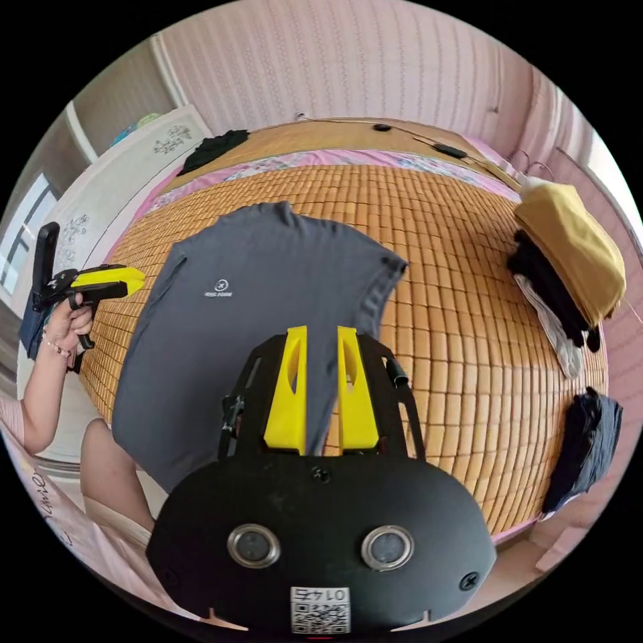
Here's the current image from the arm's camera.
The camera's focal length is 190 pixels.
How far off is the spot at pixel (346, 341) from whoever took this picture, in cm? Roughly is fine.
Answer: Estimated at 10 centimeters.
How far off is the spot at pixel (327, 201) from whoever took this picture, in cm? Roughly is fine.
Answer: Estimated at 33 centimeters.
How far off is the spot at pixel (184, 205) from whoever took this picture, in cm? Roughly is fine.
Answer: Estimated at 46 centimeters.
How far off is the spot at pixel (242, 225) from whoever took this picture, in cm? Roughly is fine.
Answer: Estimated at 33 centimeters.
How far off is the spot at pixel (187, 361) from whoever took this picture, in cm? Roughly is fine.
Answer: Estimated at 23 centimeters.
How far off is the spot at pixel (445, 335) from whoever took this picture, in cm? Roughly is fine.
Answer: Estimated at 20 centimeters.
